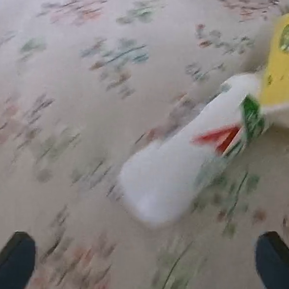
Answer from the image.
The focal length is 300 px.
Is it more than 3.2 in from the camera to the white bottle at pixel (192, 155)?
Yes
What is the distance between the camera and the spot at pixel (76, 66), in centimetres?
Approx. 20 cm
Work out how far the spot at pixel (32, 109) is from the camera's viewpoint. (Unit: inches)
Approx. 7 in
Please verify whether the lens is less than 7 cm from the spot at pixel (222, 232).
No
